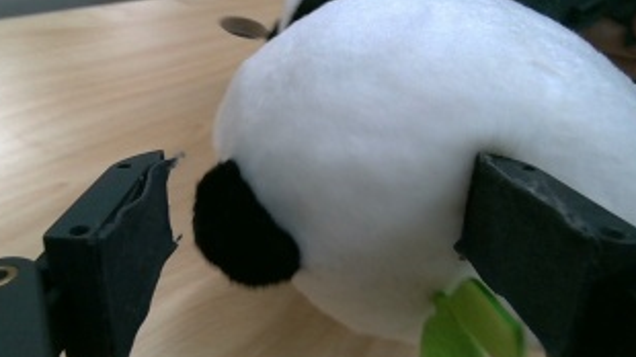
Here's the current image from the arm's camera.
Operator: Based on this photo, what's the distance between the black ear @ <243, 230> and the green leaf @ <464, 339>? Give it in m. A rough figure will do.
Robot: 0.07 m
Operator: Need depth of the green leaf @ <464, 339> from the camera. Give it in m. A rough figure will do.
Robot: 0.13 m
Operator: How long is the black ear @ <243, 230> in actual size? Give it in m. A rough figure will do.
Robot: 0.04 m
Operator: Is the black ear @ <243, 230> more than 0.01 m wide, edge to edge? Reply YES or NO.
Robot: YES
